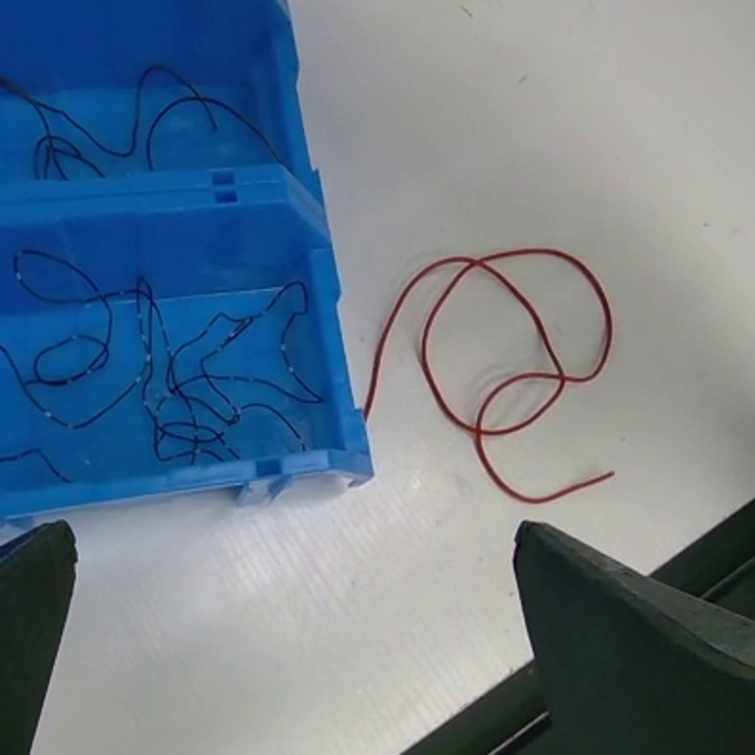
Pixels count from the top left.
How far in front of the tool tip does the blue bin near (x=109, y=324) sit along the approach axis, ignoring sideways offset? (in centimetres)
27.1 centimetres
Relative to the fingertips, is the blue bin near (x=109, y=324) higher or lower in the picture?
higher
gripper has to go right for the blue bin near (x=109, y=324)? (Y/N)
N
